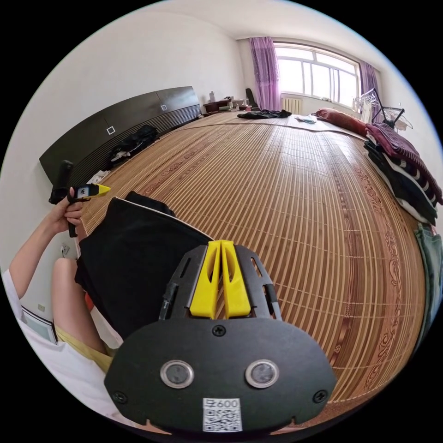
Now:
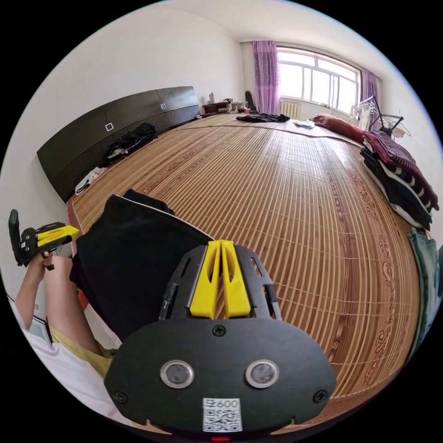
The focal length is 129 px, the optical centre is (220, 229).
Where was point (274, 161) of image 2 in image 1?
[276, 157]
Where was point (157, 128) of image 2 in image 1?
[159, 130]
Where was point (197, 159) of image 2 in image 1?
[198, 159]
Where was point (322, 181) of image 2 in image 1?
[326, 176]
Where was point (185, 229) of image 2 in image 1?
[184, 230]
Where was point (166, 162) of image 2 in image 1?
[167, 163]
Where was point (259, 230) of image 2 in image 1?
[260, 229]
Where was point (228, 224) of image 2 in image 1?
[229, 223]
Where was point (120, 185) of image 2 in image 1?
[123, 187]
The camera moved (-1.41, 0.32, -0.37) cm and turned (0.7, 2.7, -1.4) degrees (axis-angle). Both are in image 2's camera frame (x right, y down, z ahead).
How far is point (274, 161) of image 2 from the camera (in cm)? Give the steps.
In image 1: (276, 157)
Lens distortion: too large to triangulate
Depth by eye ≈ 48.2 cm
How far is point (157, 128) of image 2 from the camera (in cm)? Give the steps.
In image 1: (159, 130)
Lens distortion: too large to triangulate
Depth by eye ≈ 140.3 cm
